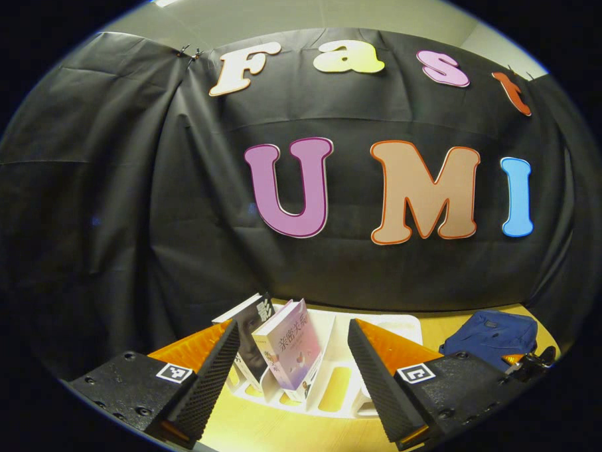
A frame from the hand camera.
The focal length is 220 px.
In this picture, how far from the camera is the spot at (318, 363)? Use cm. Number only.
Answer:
40.7
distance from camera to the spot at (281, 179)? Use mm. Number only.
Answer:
628
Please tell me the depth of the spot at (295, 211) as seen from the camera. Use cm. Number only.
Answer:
62.4
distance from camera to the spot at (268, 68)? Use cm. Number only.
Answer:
59.7
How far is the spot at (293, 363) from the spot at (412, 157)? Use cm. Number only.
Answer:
61.0
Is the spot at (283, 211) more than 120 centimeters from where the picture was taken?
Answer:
No.
